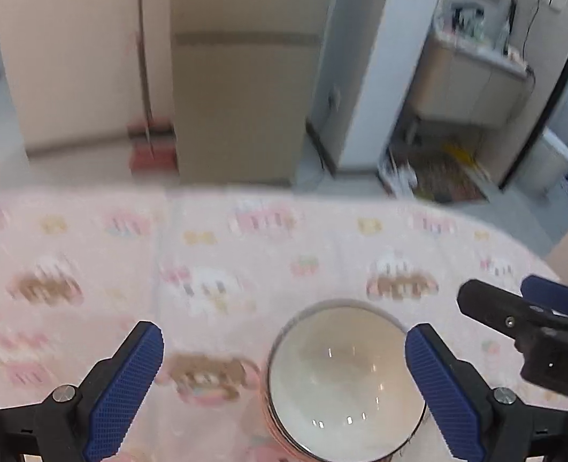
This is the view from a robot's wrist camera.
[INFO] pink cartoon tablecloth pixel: [230, 247]
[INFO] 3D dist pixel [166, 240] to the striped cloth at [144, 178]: not in view
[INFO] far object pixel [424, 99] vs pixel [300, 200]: pixel [424, 99]
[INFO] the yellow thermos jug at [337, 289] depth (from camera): no yellow thermos jug visible
